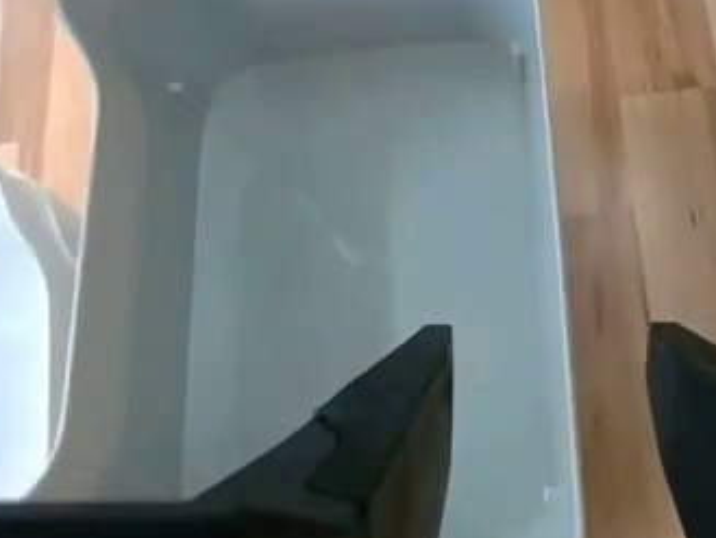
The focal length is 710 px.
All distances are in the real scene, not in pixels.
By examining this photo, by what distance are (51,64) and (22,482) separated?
19.5 centimetres

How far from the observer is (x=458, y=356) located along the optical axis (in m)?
0.273

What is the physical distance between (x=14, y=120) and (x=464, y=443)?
0.265m

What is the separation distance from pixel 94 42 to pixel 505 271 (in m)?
0.160

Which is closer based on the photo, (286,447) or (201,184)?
(286,447)

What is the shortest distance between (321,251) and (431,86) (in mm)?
86

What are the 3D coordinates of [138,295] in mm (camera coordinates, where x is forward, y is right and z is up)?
(239, -67, -8)

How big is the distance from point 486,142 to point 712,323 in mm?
117

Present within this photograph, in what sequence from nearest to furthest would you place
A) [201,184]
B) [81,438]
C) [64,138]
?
[81,438]
[201,184]
[64,138]

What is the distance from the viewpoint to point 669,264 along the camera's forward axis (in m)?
0.262

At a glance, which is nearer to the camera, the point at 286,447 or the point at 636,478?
the point at 286,447

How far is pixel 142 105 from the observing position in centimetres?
24.6

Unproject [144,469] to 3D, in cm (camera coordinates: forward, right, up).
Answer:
(24.1, -6.5, -6.3)

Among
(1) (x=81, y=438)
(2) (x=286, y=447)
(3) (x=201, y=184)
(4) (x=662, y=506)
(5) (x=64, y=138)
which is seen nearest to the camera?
(2) (x=286, y=447)

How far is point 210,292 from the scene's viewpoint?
27.1 centimetres

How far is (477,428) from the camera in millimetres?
265

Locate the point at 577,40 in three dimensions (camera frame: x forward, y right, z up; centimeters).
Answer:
(29.5, 9.6, 10.1)

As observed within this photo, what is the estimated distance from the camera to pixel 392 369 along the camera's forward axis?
0.293 ft

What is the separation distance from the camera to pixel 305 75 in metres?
0.286

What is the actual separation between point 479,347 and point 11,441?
0.195 metres

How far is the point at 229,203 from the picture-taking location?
27.7cm

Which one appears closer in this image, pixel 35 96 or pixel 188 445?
pixel 188 445

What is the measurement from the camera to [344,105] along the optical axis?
28.9cm
